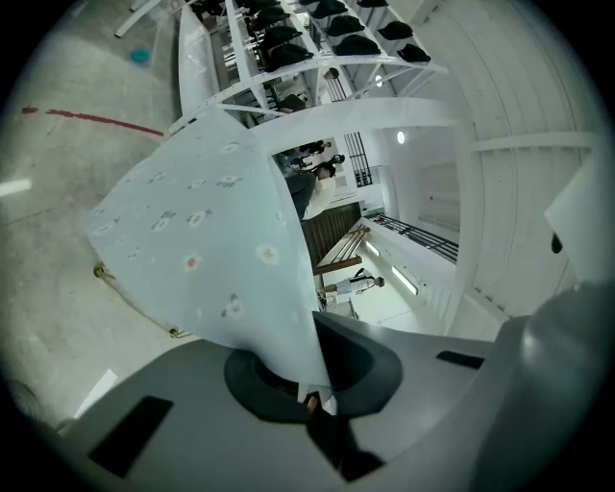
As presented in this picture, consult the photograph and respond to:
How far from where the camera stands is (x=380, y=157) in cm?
652.0

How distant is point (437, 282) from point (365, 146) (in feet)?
22.62

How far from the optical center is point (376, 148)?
626.3 centimetres

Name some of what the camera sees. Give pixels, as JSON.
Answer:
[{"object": "cloth", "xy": [211, 231]}]

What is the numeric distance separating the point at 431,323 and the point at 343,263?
2.46 metres

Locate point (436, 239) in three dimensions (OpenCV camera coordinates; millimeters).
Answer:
(3657, -89, 3289)

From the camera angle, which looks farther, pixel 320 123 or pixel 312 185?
pixel 312 185

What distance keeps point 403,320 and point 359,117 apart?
373.9 centimetres

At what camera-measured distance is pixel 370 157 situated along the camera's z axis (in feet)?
21.41

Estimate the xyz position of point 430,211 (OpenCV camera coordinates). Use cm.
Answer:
(570.7, -143.6, 547.1)

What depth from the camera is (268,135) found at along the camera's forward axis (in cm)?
102.1

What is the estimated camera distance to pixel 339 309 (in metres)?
3.15

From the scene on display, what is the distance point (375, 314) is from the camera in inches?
124.17

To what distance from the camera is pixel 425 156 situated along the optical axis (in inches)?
176.45

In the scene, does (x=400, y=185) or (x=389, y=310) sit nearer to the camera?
(x=389, y=310)

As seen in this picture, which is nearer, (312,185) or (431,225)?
(312,185)

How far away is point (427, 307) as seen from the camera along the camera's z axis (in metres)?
2.72

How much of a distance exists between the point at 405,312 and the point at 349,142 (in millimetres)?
7205
